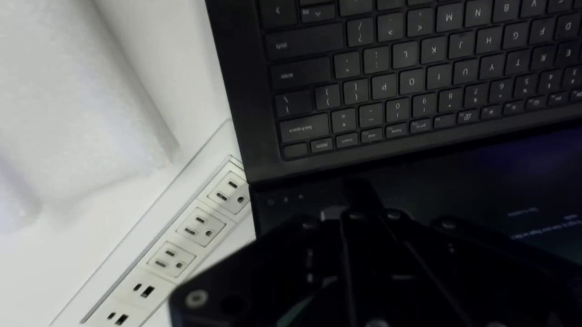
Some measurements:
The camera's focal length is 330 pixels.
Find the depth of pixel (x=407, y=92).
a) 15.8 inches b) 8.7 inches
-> b
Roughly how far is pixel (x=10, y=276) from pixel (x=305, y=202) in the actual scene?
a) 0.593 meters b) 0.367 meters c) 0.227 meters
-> c
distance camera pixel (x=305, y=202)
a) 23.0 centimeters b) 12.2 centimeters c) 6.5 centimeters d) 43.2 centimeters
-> a
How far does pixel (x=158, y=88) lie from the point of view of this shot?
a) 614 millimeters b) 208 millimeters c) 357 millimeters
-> b
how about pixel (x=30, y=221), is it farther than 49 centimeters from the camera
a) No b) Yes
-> a
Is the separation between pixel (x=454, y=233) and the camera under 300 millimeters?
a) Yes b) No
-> a
